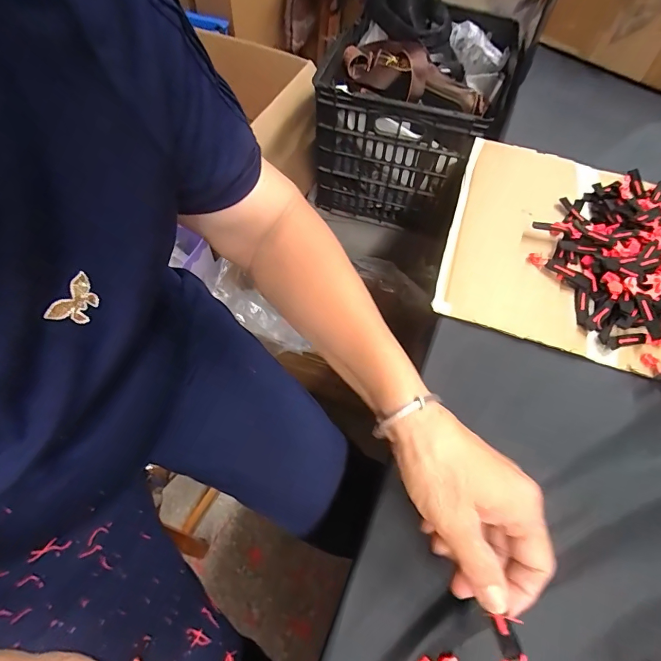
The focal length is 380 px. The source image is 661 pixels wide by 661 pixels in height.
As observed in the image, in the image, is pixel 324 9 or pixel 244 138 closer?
pixel 244 138

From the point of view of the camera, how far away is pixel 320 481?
43.0 centimetres

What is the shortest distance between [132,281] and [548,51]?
0.819m

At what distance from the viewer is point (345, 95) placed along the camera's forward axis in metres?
0.674

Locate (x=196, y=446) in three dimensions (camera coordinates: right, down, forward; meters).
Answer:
(-0.152, 0.132, 0.429)

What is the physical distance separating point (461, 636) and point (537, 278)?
337mm

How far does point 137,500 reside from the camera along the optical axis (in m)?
0.400

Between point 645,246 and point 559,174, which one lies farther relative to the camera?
point 559,174

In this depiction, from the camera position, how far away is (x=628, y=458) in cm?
31.9

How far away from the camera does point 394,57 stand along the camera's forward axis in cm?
68.2

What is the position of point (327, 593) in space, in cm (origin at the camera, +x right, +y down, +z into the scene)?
(-0.6, 61.7, 88.1)

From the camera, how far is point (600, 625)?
0.863 ft

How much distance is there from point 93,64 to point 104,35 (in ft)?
0.043

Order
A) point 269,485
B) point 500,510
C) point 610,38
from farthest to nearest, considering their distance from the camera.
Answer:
point 610,38 → point 269,485 → point 500,510

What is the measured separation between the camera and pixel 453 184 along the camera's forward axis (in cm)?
75.3

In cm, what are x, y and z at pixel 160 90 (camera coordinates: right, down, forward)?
(-8.6, -12.1, 19.2)

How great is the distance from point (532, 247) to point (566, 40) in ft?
1.635

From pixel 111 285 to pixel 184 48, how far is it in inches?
5.37

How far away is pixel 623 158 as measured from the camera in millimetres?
613

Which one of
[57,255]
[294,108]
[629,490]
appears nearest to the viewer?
[57,255]

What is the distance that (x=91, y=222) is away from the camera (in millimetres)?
200

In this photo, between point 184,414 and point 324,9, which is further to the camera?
point 324,9

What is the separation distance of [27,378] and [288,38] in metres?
1.718
